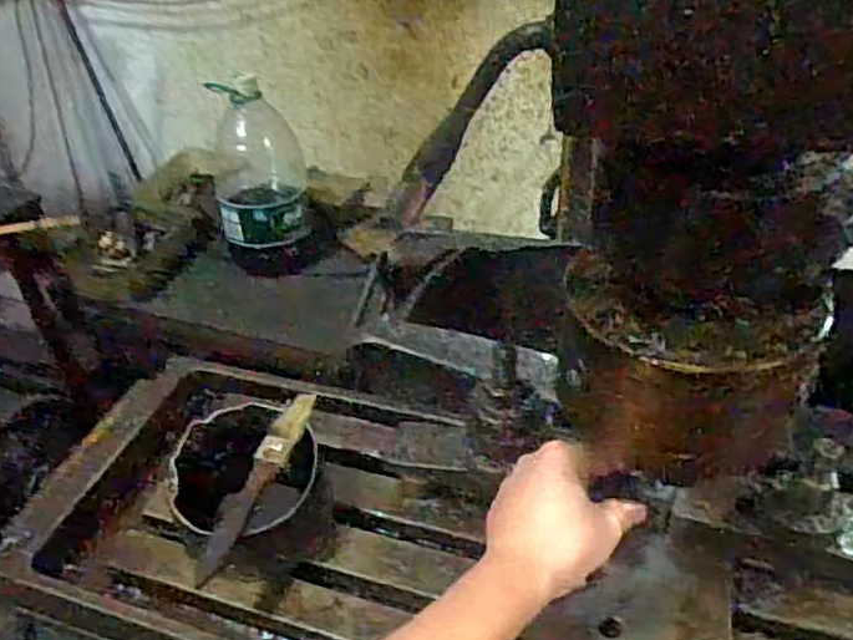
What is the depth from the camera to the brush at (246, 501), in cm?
50.4
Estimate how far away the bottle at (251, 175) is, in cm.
147.9
